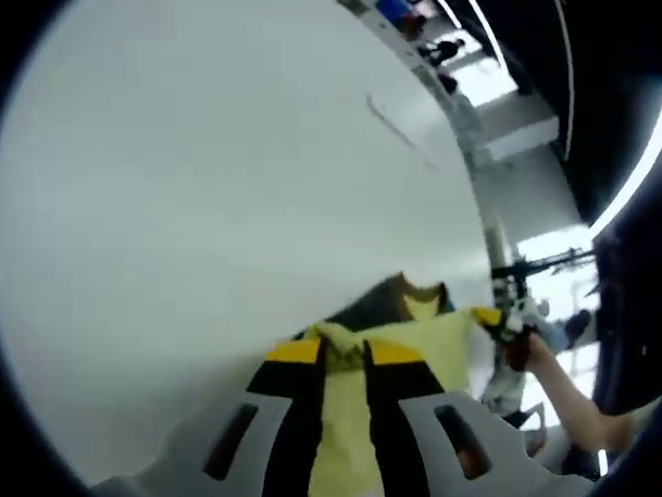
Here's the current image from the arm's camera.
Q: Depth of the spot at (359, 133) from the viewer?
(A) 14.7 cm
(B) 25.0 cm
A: B
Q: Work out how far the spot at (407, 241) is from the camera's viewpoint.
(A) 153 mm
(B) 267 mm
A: B
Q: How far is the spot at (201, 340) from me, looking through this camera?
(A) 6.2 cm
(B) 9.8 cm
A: B
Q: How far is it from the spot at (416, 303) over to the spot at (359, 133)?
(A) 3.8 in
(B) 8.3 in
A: B
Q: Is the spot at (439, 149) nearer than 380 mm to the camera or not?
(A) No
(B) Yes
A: A
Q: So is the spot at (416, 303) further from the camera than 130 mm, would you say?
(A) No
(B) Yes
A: B
